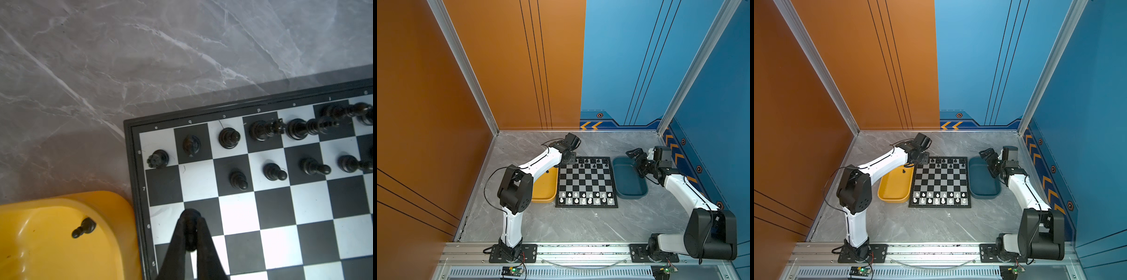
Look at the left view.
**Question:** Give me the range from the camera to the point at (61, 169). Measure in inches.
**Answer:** Maybe 7.6 inches.

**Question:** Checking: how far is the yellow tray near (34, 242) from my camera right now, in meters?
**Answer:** I'd estimate 0.191 meters.

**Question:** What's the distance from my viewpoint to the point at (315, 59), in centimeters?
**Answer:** It's roughly 17.3 centimeters from the lens.

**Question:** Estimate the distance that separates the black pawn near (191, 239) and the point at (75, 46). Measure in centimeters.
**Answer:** About 23.8 centimeters apart.

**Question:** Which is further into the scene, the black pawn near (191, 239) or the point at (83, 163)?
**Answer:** The point at (83, 163) is farther.

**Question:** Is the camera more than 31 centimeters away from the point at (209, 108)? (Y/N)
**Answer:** N

